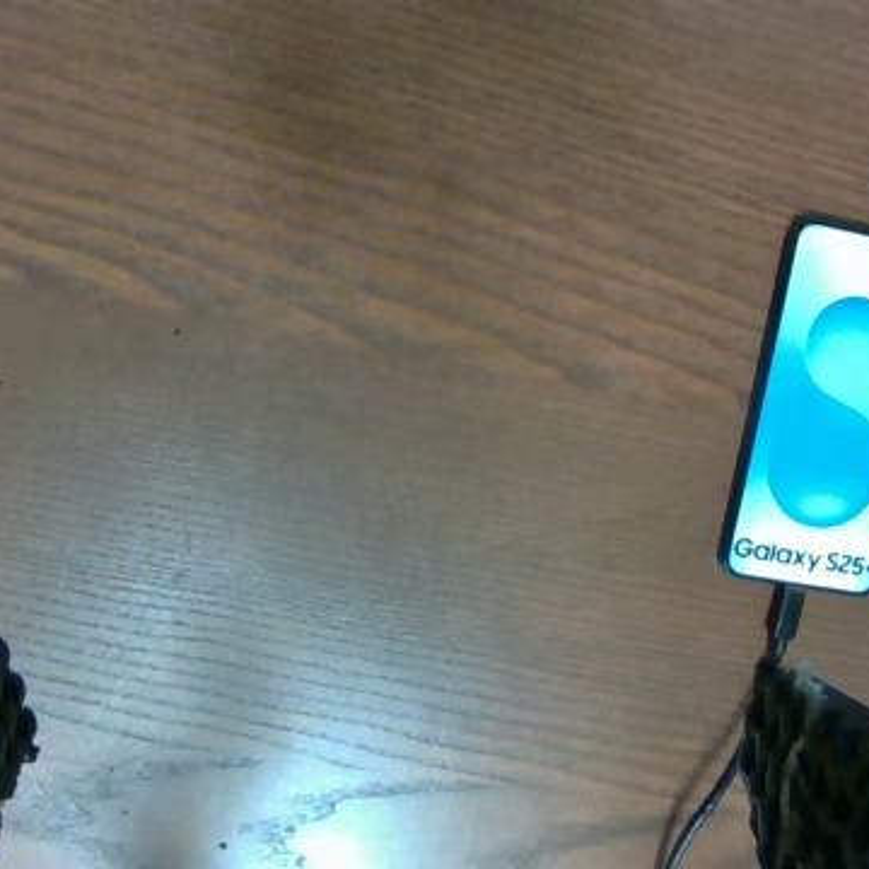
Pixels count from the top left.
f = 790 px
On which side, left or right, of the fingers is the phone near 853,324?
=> Right
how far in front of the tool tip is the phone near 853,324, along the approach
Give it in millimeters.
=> 254 mm
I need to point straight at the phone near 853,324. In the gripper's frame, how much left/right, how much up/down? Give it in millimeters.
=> Right: 200 mm and down: 33 mm
